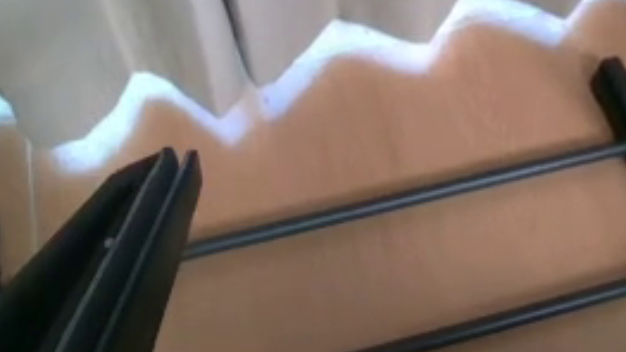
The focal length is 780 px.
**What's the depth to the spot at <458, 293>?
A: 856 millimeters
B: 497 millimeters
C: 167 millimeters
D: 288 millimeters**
A

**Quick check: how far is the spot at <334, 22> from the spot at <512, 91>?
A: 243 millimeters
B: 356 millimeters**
A

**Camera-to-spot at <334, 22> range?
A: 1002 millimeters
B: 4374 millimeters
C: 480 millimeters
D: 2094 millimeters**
A

